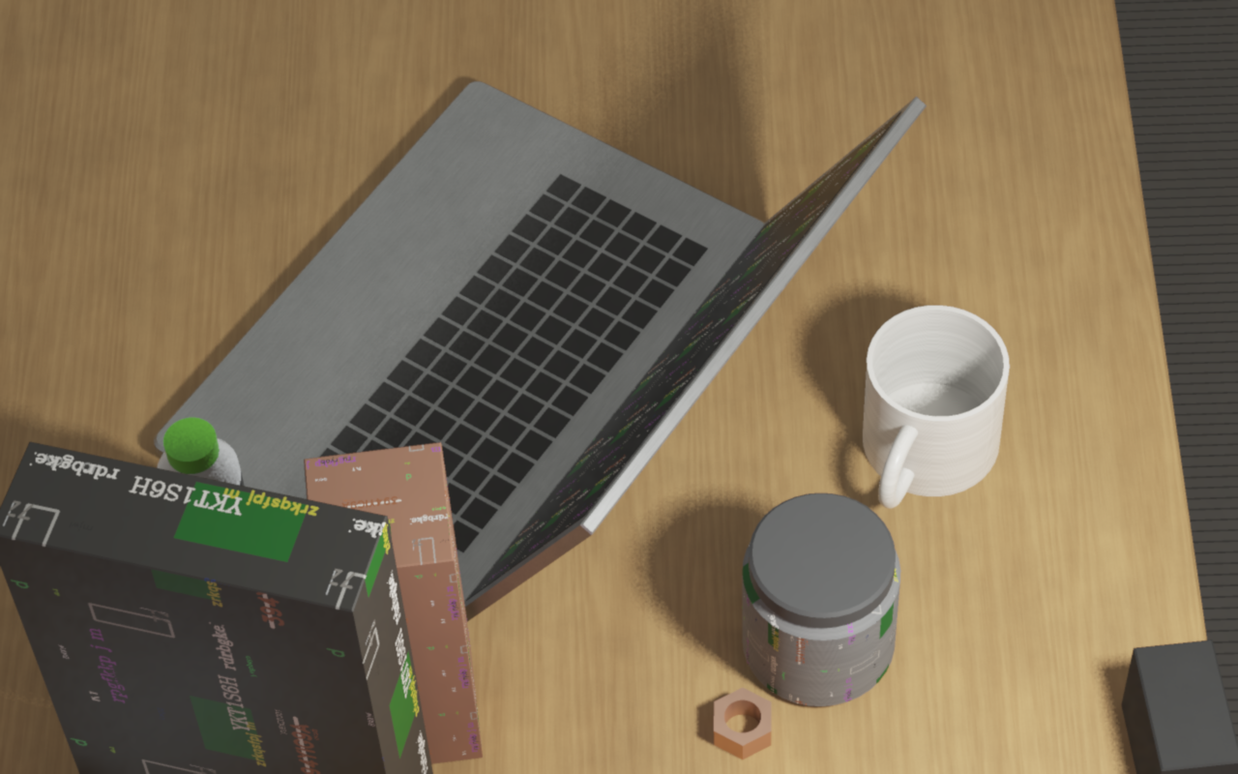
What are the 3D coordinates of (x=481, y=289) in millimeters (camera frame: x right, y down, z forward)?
(-85, -60, 1887)

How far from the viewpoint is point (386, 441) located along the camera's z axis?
1.825 metres

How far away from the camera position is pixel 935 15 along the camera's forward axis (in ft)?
6.628

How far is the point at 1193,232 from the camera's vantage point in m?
3.063

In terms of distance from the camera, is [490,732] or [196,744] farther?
[490,732]

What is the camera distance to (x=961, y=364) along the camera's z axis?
182.2 centimetres

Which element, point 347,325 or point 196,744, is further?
point 347,325

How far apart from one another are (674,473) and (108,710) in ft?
1.292

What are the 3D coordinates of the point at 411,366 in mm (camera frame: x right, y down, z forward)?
(-126, -13, 1856)

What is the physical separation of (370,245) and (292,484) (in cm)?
18.1

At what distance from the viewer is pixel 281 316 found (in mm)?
1882

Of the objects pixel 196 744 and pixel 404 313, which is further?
pixel 404 313

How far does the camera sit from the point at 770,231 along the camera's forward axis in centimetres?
184.2

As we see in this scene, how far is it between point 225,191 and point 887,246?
42.3cm

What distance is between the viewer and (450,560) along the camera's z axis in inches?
60.72

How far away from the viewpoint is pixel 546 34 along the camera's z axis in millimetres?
2022

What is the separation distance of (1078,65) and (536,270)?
38.9 cm
